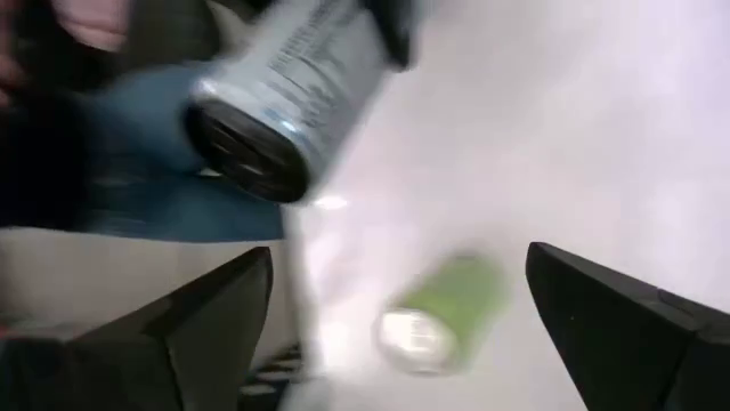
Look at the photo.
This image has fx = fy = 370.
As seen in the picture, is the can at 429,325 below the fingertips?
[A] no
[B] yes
B
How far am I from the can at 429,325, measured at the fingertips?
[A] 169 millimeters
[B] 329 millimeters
A
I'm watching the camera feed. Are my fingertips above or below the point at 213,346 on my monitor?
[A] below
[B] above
B
